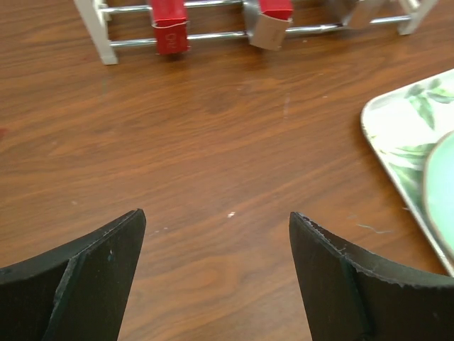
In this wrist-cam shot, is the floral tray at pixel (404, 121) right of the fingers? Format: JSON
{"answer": true}
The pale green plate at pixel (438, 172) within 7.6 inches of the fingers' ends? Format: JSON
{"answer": false}
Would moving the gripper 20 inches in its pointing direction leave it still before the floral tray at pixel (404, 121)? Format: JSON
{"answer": false}
